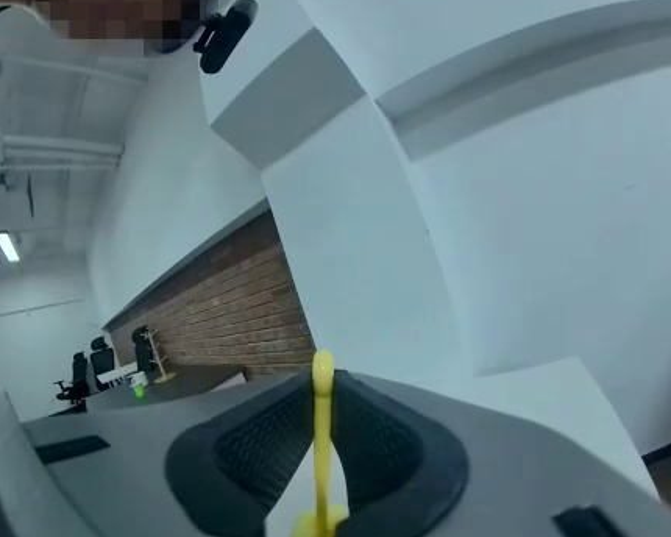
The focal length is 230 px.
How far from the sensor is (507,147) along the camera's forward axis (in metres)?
0.488

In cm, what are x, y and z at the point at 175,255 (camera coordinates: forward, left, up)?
(111.6, 85.4, 6.2)

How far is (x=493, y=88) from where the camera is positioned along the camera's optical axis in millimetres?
467

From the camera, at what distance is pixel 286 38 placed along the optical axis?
1.286 ft

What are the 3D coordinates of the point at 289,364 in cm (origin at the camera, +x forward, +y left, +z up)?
(99.2, 19.8, -42.2)

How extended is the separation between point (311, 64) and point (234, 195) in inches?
21.34

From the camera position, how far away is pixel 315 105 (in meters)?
0.506

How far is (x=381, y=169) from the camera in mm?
503

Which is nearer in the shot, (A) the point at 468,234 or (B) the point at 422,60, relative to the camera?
(B) the point at 422,60

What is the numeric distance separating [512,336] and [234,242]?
1.108m

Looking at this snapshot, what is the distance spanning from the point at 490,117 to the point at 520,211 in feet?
0.844

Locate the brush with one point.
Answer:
[320,472]

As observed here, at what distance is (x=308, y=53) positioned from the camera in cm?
40.7

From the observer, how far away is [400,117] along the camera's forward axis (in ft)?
1.978

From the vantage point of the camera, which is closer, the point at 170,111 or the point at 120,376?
the point at 170,111

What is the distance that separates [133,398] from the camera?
3.115ft

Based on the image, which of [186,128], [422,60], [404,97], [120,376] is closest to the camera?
[422,60]

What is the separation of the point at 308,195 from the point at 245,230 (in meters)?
0.502
